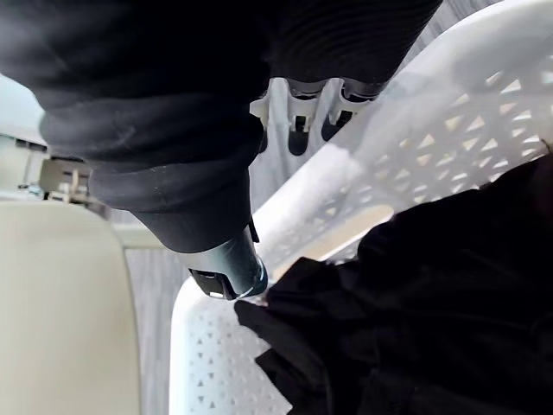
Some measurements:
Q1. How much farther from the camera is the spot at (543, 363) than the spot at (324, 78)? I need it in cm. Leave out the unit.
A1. 2.8

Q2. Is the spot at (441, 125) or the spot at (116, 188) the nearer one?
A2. spot at (116, 188)

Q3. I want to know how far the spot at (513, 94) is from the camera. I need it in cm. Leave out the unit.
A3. 11.9

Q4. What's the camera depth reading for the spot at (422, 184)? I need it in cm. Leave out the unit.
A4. 15.8

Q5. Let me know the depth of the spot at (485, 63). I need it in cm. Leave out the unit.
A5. 10.6

